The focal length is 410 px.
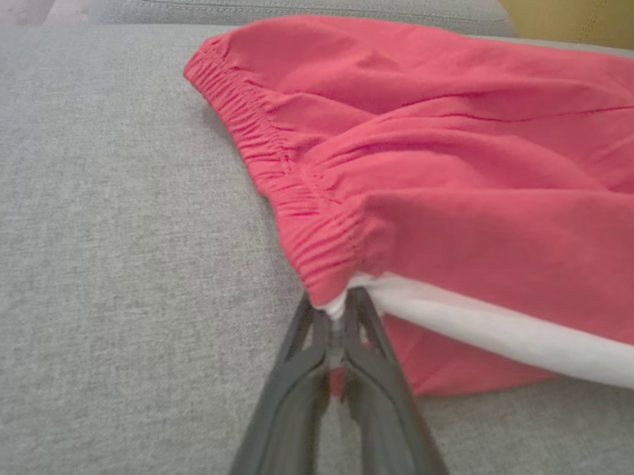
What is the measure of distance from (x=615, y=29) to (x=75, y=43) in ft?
2.072

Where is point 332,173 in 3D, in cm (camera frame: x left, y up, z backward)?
(-0.6, 2.3, -14.8)

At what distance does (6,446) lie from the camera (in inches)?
3.84

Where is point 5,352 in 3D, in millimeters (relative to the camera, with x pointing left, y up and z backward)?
(86, -32, -113)

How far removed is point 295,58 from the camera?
19.4cm

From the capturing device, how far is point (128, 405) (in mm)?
107

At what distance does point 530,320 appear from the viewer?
11.3cm

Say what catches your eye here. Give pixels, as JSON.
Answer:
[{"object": "garment", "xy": [552, 194]}]

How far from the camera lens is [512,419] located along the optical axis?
4.49 inches

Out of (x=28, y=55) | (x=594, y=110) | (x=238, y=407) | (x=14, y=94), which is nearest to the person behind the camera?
(x=238, y=407)

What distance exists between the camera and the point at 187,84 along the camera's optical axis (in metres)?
0.222

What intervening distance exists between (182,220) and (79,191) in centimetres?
4.2

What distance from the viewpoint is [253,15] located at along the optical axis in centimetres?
46.7

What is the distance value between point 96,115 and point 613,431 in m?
0.236

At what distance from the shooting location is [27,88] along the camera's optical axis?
0.207 m

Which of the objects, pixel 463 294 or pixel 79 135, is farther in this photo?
pixel 79 135

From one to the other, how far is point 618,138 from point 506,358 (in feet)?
0.414

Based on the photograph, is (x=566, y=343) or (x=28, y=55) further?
(x=28, y=55)
